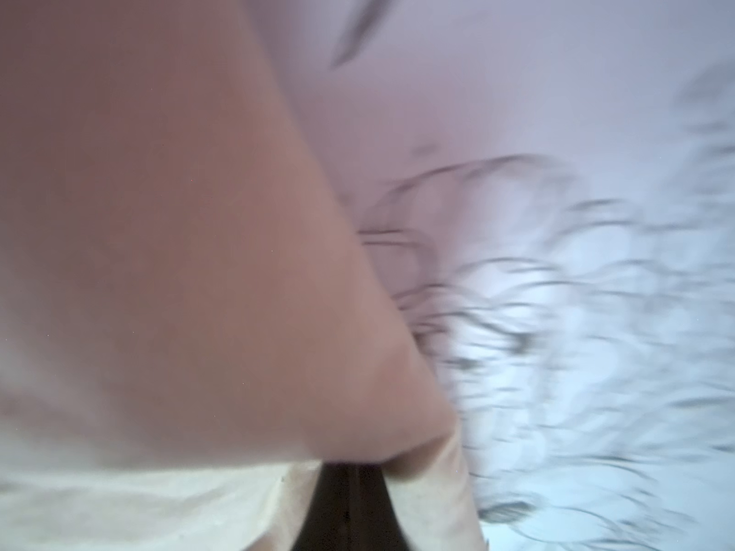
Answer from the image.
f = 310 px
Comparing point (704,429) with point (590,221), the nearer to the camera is point (590,221).
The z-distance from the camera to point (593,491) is 0.112 m.
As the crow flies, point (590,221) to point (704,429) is 0.074 m.
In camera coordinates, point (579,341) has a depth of 0.081 m.
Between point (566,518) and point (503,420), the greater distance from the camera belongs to point (566,518).
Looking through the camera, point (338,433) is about 0.081 m away.
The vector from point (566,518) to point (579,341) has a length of 0.085 m.
